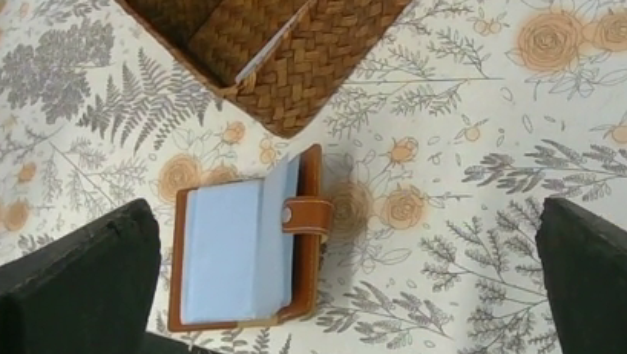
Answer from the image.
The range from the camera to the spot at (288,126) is 18.3 in.
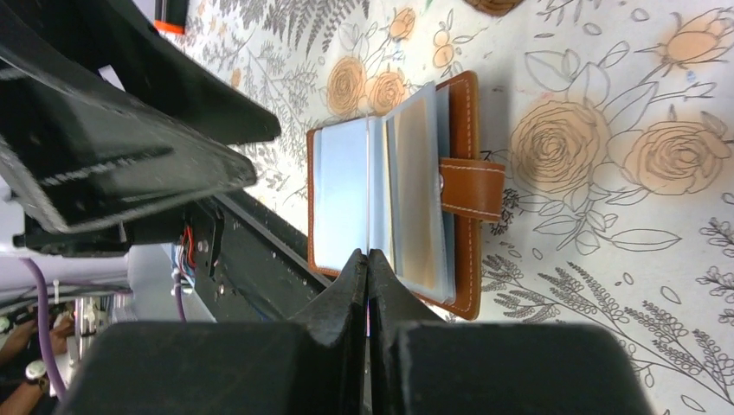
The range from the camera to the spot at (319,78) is 10.8 in.
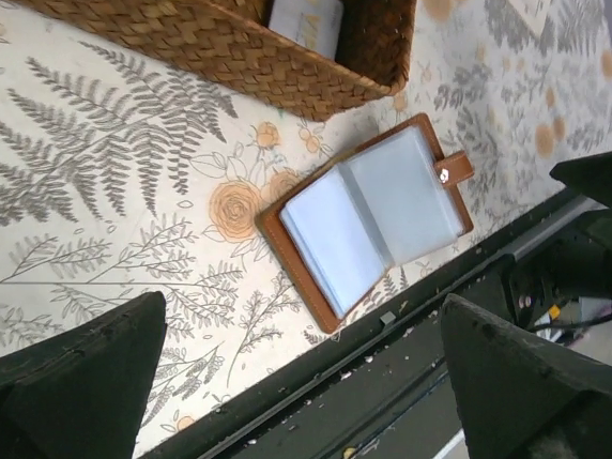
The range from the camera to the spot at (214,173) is 11.6 in.
